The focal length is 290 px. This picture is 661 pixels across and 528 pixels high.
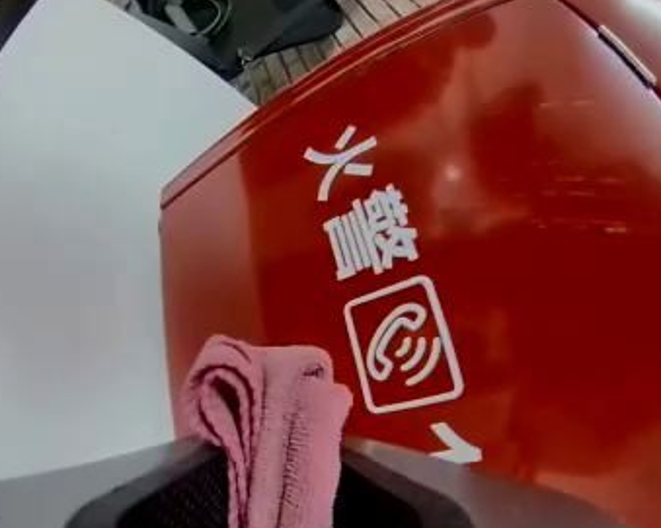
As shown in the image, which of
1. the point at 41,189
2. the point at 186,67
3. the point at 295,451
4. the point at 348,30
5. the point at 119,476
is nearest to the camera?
the point at 119,476

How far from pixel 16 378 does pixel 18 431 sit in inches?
1.20

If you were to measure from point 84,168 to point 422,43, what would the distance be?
25.1cm

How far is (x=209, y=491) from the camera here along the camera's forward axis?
0.067m

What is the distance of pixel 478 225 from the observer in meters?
0.109

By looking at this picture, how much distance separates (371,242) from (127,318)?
174 mm

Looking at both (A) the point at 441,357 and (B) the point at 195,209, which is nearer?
(A) the point at 441,357

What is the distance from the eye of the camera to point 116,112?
0.229 metres

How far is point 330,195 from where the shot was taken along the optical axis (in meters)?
0.142

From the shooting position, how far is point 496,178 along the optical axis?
11.0cm

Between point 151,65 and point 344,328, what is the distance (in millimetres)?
410

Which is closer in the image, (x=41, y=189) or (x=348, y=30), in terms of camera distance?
(x=41, y=189)

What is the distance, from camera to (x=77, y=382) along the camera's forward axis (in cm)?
12.9

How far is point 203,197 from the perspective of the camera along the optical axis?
187 mm

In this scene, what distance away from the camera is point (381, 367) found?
111 mm

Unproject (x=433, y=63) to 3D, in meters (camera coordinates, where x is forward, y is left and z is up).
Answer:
(0.134, -0.054, 0.099)

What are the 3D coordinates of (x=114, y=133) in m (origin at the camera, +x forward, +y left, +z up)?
(0.219, 0.196, 0.129)

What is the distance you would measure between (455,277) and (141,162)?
277 millimetres

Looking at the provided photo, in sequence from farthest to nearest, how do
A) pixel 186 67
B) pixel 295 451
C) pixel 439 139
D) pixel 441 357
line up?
1. pixel 186 67
2. pixel 439 139
3. pixel 441 357
4. pixel 295 451

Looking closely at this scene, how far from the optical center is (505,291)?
100 millimetres

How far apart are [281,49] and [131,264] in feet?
2.610

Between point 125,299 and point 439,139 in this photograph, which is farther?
point 125,299

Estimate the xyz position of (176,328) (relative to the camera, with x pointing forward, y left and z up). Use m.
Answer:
(0.170, 0.099, -0.041)
